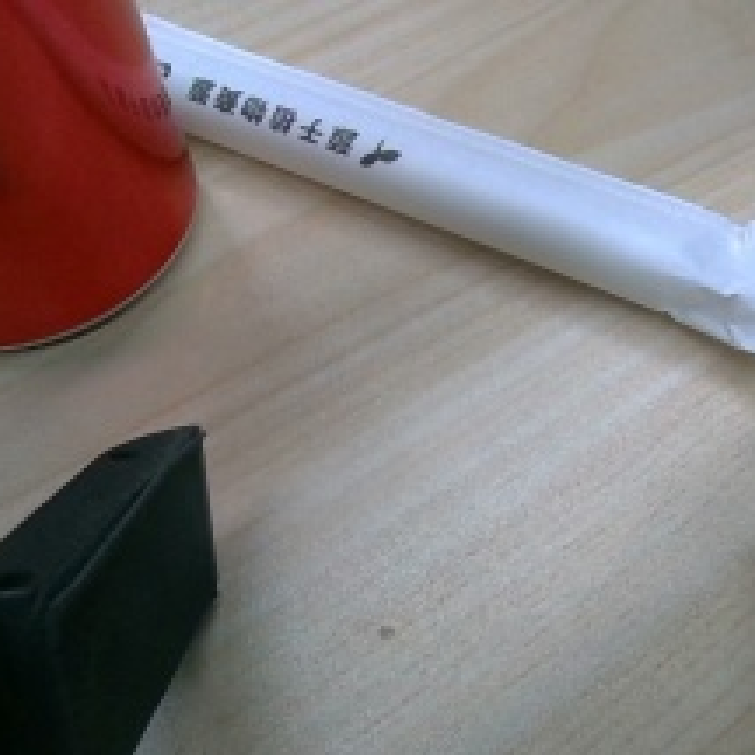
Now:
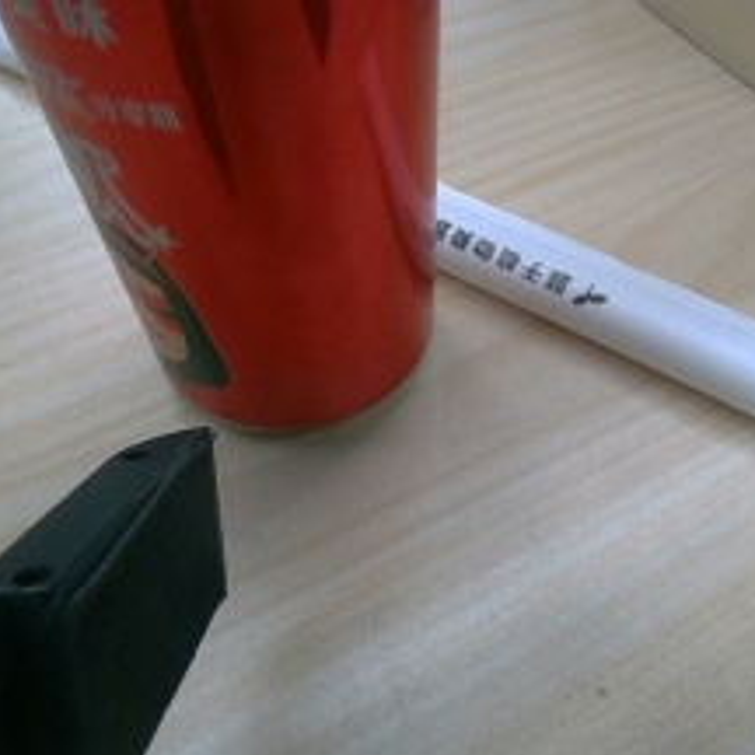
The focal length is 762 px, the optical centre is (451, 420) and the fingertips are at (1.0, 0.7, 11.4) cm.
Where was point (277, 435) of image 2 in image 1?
out of view
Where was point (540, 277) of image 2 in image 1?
[320, 137]
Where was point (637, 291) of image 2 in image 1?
[441, 144]
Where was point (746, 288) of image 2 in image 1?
[589, 137]
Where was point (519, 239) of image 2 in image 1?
[298, 95]
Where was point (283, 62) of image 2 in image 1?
out of view
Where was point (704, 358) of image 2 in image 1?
[522, 217]
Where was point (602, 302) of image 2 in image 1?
[395, 159]
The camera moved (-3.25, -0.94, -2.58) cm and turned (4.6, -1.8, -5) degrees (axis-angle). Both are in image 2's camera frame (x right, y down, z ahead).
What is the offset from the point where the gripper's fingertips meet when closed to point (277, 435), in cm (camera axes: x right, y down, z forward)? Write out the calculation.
Same point in image 1: out of view, so can't triangulate
Depth by eye ≈ 14.9 cm
Right of the camera = (x - centre x) · depth / focal length = (277 - 451) · 14.9 / 762 = -3.4 cm
Down from the camera = (y - centre y) · depth / focal length = (435 - 420) · 14.9 / 762 = 0.3 cm
Offset = (right, down, depth) - fingertips = (-3.4, 0.3, 14.9) - (1.0, 0.7, 11.4) = (-4.4, -0.4, 3.5) cm
If I closed now, would that point be between the fingertips? no
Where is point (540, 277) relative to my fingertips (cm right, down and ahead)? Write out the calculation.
Same point in image 1: (320, 137)
Lens distortion: small
Corrected for the turn = (320, 137) rotated by (-4.6, 1.8, 5) degrees = (369, 197)
Disparity in x = 369 - 540 = -171 px
Pixels from centre = 369 - 451 = -82 px
Depth = (focal length · move right - pixels from centre · move ahead) / disparity = (762 · (-3.25) - (-82) · (-2.58)) / (-171) = (-2476.5 - 211.56) / (-171) = -2688.06 / (-171) = 15.7 cm
Right of the camera = (x - centre x) · depth / focal length = (540 - 451) · 15.7 / 762 = 1.8 cm
Down from the camera = (y - centre y) · depth / focal length = (277 - 420) · 15.7 / 762 = -2.9 cm
Offset = (right, down, depth) - fingertips = (1.8, -2.9, 15.7) - (1.0, 0.7, 11.4) = (0.8, -3.6, 4.3) cm
If I closed now, would that point be between the fingertips? no
